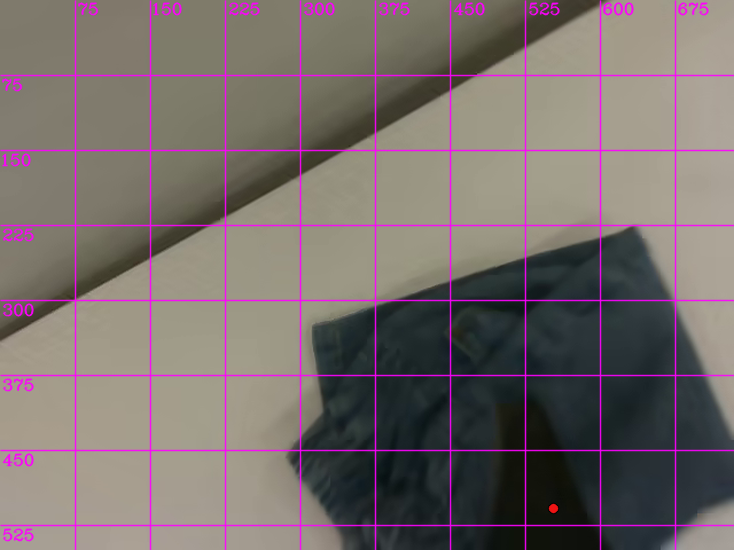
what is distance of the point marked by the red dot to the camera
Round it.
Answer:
9cm
